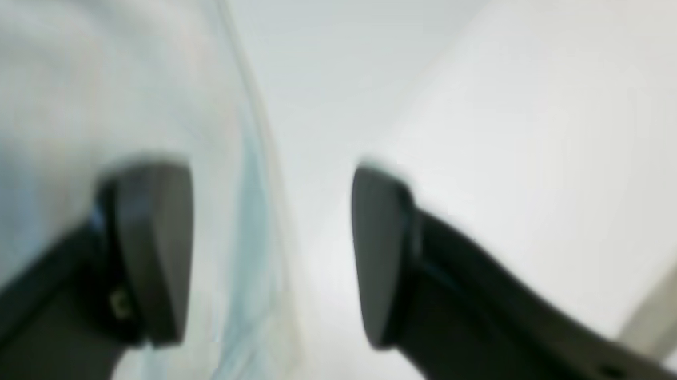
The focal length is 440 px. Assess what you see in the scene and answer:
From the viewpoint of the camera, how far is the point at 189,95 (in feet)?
0.610

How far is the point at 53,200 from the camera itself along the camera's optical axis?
6.30 inches

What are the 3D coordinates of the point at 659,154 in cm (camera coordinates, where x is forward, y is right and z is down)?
(28.6, 18.3, -1.9)

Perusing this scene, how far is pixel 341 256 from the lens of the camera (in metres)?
0.203

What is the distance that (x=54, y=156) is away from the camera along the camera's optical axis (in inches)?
6.39

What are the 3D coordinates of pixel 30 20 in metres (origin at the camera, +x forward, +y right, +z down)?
(0.165, -0.125, -0.070)

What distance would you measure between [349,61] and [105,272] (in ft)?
0.549

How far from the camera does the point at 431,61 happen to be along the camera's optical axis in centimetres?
23.5

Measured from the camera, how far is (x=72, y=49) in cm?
17.0

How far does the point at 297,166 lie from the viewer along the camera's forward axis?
0.201 m

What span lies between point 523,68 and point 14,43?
245 millimetres

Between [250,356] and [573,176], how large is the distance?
19.7cm

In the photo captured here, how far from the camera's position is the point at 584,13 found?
0.278 m

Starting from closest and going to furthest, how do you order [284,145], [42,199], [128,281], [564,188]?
1. [128,281]
2. [42,199]
3. [284,145]
4. [564,188]

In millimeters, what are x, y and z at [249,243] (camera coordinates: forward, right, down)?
(188, -39, 24)

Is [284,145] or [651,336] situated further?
[651,336]

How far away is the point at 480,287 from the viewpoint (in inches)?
2.88

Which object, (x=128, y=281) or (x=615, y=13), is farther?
(x=615, y=13)

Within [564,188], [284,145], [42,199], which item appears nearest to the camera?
[42,199]

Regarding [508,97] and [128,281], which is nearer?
[128,281]

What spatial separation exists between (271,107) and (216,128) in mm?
27

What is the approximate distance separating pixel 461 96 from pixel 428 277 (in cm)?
17.6
